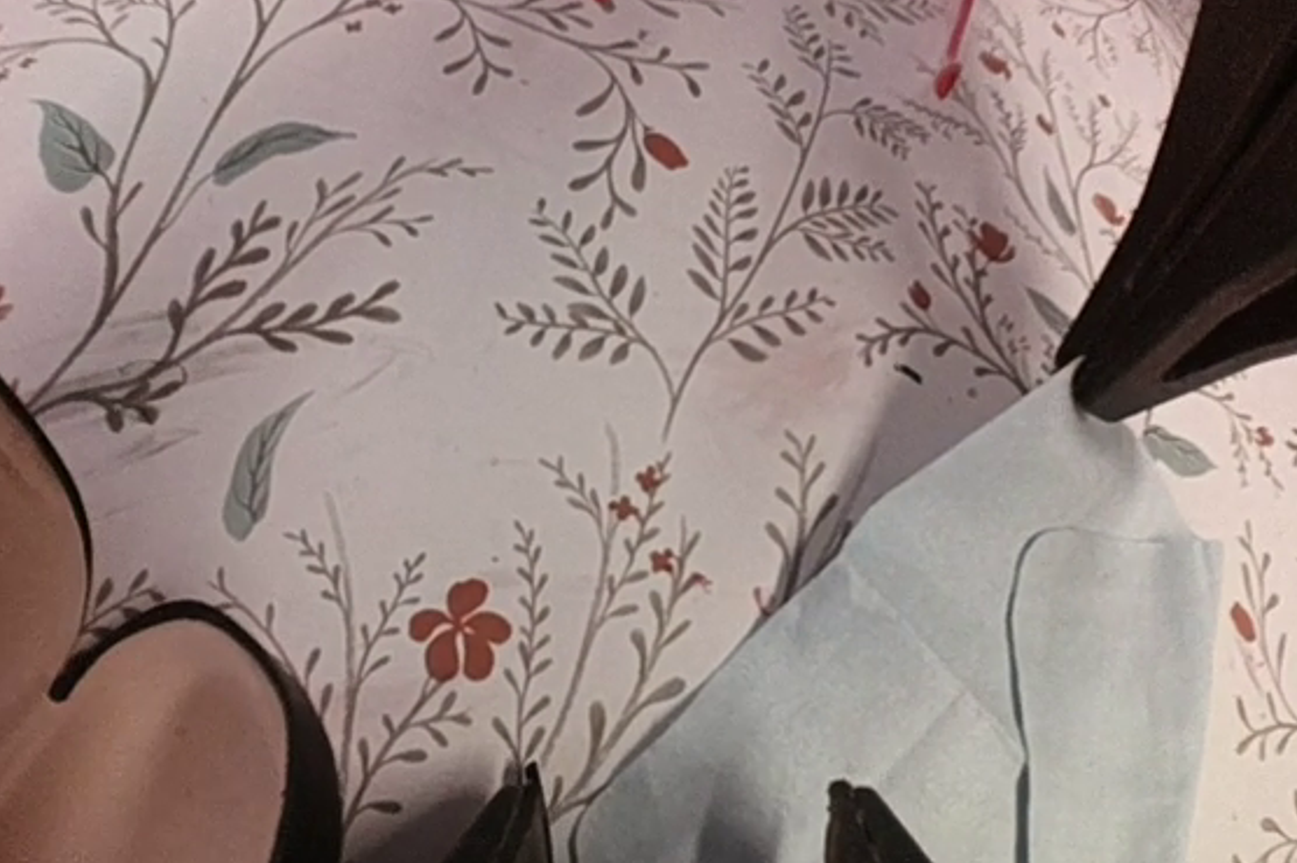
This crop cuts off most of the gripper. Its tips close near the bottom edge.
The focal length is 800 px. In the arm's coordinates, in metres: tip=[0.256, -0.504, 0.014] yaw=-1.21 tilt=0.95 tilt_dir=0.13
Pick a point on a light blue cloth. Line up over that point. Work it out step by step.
Light blue cloth: at (994, 663)
Going straight down, the gripper lands at: (666, 820)
Error right in the picture ≈ 0.058 m
Error up in the picture ≈ 0.022 m
Picture right, in the arm's axes = (cos(yaw), sin(yaw)) = (cos(-1.21), sin(-1.21)) = (0.353, -0.936)
Picture up, in the arm's axes = (-sin(yaw), cos(yaw)) = (0.936, 0.353)
Move = error right · picture right + error up · picture up = 0.058 · (0.353, -0.936) + 0.022 · (0.936, 0.353) = (0.041, -0.047) m
New position = tip + move = (0.256, -0.504) + (0.041, -0.047) = (0.297, -0.551) m
Length of the move = √(0.041² + (-0.047)²) = 0.062 m
Lined up before moving (within 0.02 m)? 0.062 ≥ 0.02, so no
